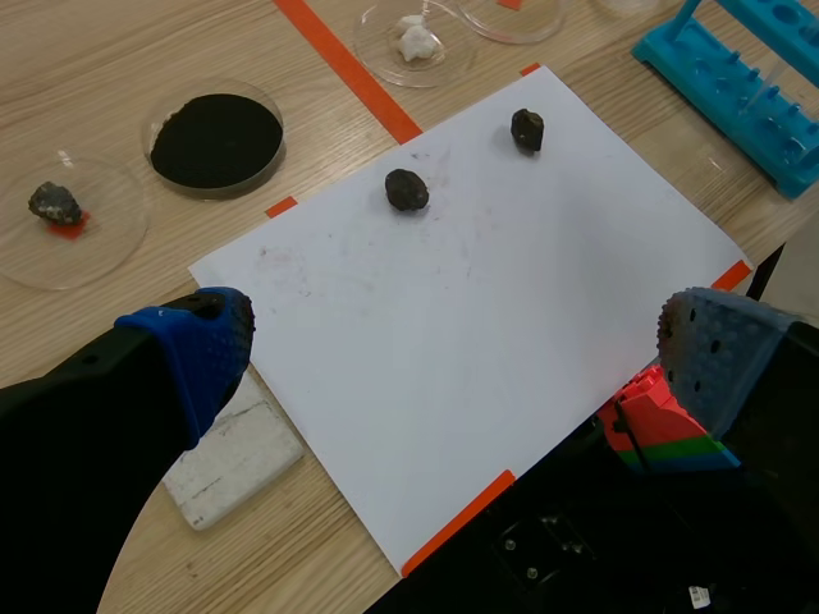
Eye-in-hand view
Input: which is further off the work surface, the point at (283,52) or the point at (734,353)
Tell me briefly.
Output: The point at (734,353) is higher.
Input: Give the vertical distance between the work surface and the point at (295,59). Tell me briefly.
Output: It's 0.0 inches up.
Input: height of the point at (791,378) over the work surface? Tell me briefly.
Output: Its height is 8.1 inches.
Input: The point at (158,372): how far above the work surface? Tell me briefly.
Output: It's 7.5 inches up.
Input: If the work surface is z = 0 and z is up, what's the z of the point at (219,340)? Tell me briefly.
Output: Its height is 7.0 inches.
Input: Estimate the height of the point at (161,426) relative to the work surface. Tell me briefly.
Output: Its height is 7.3 inches.
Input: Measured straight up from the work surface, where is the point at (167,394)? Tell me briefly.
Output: It's 7.3 inches up.
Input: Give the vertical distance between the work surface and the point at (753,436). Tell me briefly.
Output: It's 7.7 inches up.
